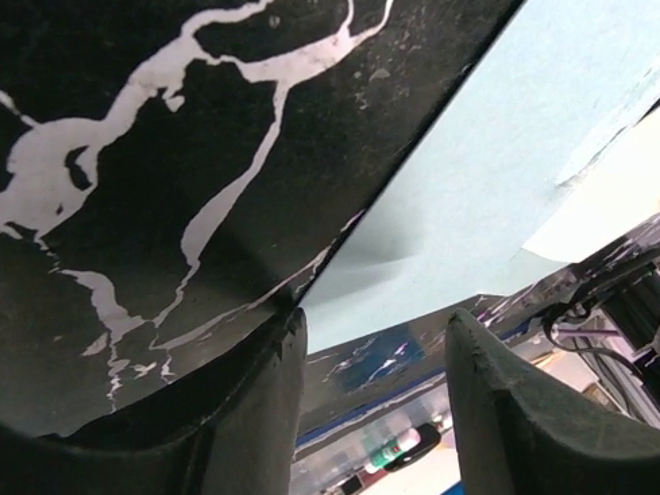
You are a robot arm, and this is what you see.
- the spot at x=481, y=294 camera range: 0.27 m
- the spot at x=450, y=246 camera depth: 0.17 m
- farther from camera (the spot at x=432, y=77 vs the spot at x=107, y=374): the spot at x=107, y=374
- the spot at x=7, y=157 camera range: 0.07 m
